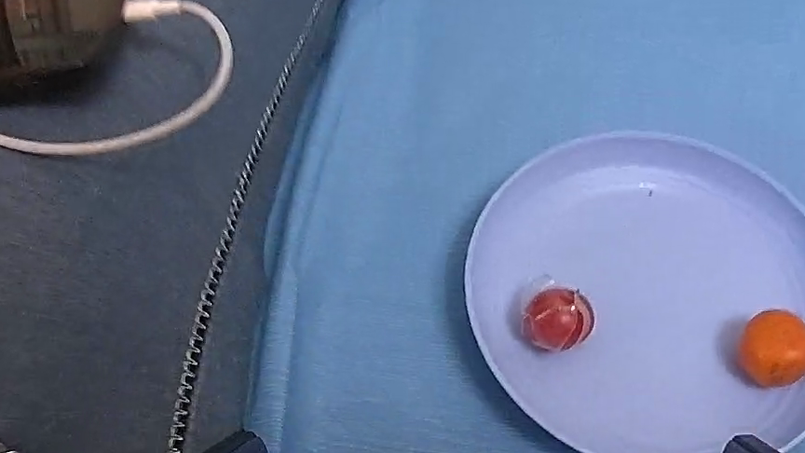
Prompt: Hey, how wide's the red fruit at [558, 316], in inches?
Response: Approx. 1.3 inches.

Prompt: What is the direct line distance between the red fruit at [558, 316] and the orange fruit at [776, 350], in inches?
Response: Approx. 4.1 inches.

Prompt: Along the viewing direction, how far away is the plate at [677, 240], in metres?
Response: Approx. 0.363 metres.

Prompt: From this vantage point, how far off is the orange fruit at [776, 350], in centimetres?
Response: Approx. 30.5 centimetres.

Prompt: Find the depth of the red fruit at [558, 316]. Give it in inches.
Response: Approx. 12.3 inches.

